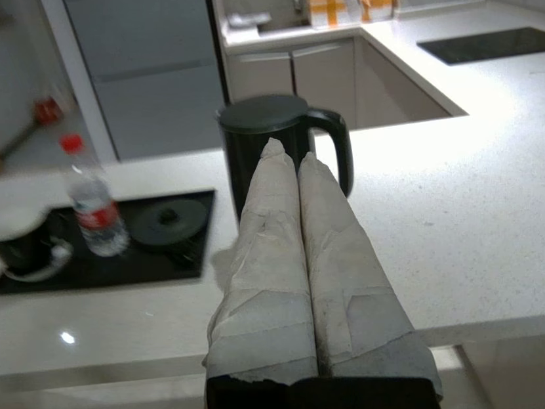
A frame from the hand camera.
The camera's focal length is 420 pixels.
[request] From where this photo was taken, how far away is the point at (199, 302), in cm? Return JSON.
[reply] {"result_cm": 59.6}
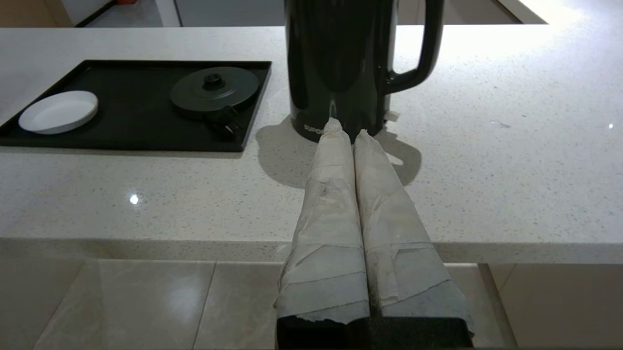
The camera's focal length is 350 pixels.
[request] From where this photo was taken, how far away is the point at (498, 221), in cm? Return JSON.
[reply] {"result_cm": 36.6}
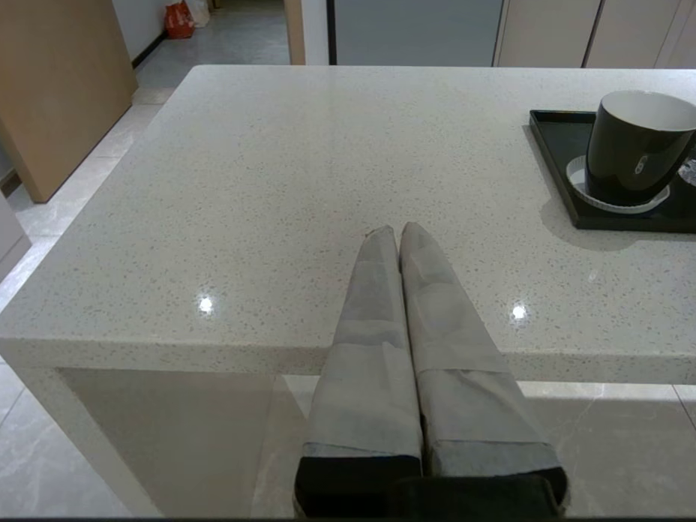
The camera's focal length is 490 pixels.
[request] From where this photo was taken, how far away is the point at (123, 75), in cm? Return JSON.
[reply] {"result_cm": 257.6}
